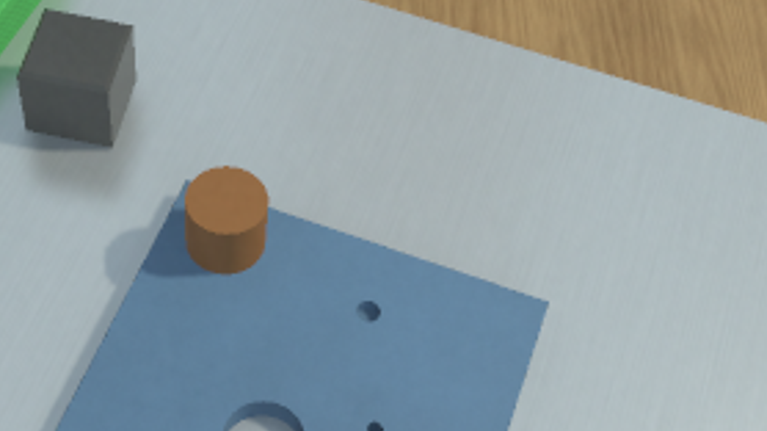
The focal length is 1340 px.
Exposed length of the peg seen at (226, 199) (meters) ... 0.021
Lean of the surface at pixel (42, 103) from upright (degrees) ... 0
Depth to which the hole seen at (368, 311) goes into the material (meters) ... 0.004
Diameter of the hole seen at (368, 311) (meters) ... 0.007
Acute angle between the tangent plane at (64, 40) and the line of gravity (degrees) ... 90
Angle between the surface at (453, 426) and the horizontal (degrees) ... 0
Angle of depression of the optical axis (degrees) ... 54
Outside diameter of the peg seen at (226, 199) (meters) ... 0.024
